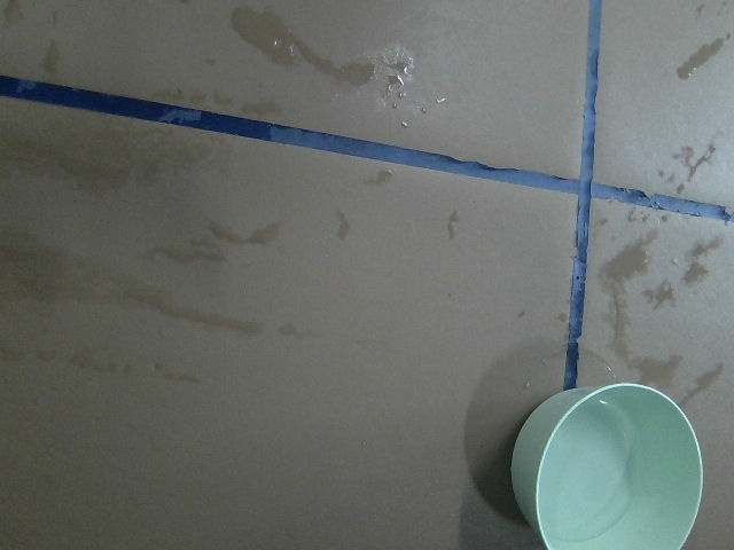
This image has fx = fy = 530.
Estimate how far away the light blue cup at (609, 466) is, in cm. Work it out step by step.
Actual span ≈ 11.8 cm
Edges: (512, 466), (701, 466)
Apparent span = 701 - 512 = 189 px
Distance = focal length × actual span / apparent span = 530 × 11.8 / 189 = 33.1 cm
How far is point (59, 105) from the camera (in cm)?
26.9
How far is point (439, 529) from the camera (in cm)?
32.5
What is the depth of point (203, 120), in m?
0.289
